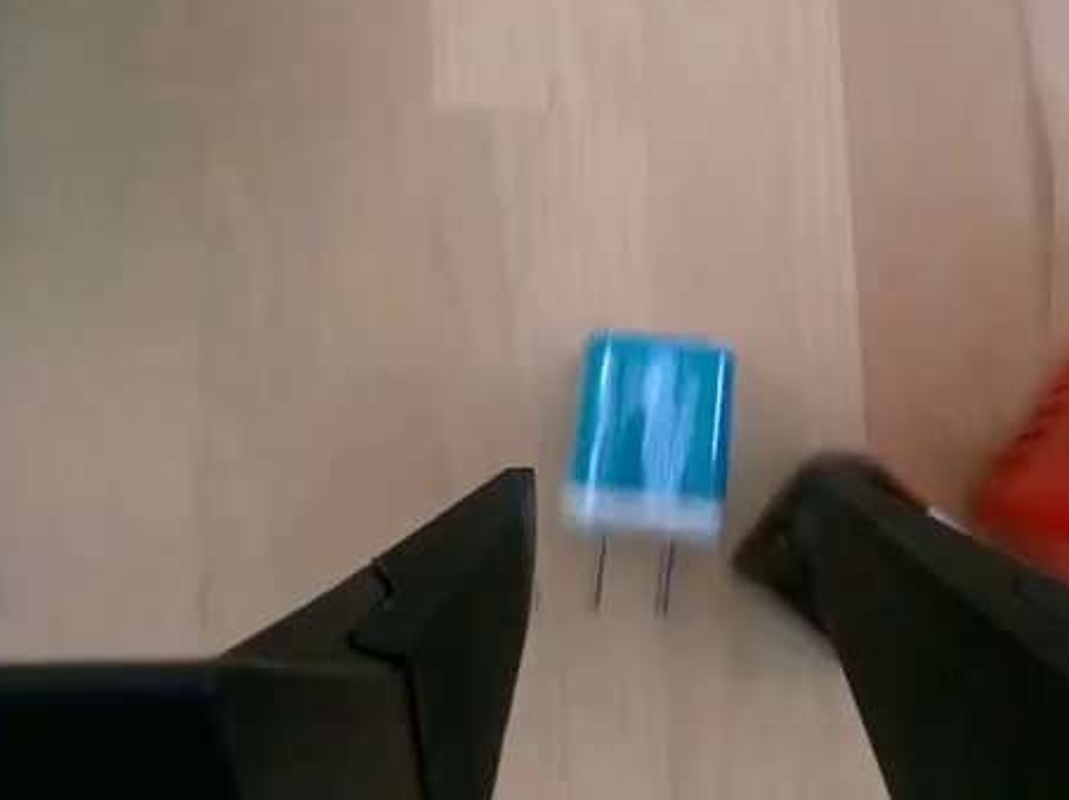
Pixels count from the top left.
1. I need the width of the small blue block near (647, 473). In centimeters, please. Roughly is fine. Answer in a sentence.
It measures about 3 cm.
